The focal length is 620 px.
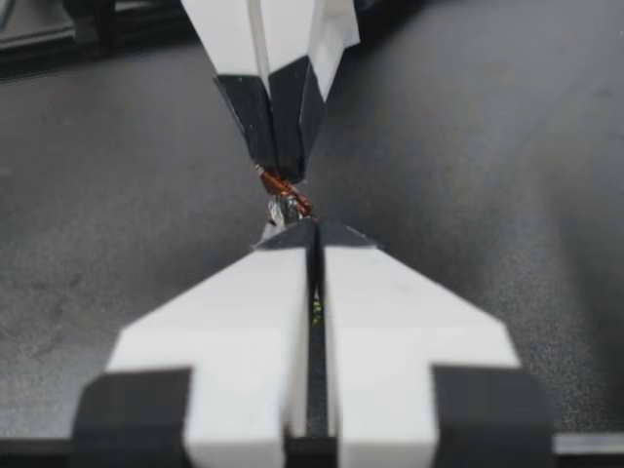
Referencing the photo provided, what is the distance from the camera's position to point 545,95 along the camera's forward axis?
0.443 m

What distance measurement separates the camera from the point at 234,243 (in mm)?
408

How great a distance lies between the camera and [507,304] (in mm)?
351

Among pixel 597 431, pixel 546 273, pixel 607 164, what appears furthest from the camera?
pixel 607 164

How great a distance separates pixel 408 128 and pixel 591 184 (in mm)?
128

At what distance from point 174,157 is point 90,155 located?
2.76 inches

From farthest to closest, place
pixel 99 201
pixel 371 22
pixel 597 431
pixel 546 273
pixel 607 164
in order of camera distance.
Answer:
1. pixel 371 22
2. pixel 99 201
3. pixel 607 164
4. pixel 546 273
5. pixel 597 431

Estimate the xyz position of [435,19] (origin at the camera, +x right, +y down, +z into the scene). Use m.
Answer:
(0.104, -0.184, 0.512)

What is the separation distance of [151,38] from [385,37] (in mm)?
210

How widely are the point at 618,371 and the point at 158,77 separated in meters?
0.408

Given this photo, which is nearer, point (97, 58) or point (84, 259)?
point (84, 259)

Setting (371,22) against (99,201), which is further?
(371,22)

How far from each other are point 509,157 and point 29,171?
35.7 cm

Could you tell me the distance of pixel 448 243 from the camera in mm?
381

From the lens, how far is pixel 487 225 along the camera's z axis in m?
0.385

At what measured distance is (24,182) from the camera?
1.555 ft

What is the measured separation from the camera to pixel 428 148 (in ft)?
1.410

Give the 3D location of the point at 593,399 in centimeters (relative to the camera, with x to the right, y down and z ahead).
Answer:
(14.4, 7.9, 31.3)

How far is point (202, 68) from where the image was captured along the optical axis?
1.710 feet

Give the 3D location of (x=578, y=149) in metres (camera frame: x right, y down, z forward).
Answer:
(0.178, -0.062, 0.410)

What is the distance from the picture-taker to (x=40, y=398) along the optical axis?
36.4cm

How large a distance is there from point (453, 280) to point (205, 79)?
274 millimetres

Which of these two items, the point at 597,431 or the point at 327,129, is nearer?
the point at 597,431
